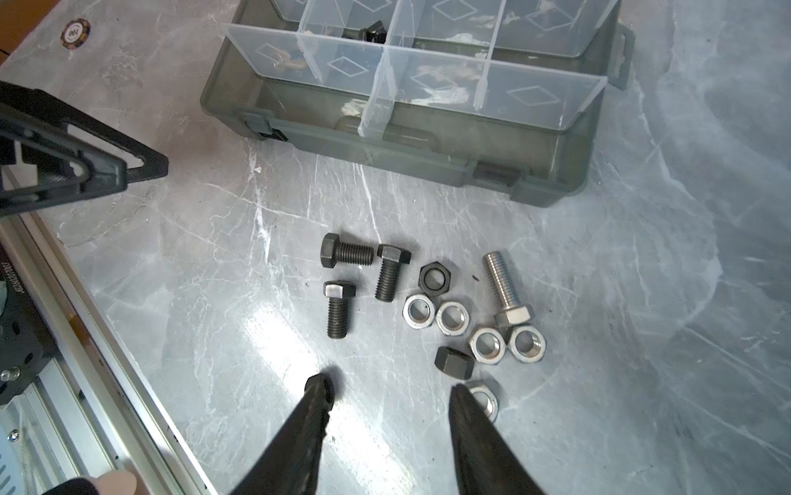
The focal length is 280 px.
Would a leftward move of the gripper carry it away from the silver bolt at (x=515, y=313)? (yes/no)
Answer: Yes
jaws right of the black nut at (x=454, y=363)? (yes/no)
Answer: No
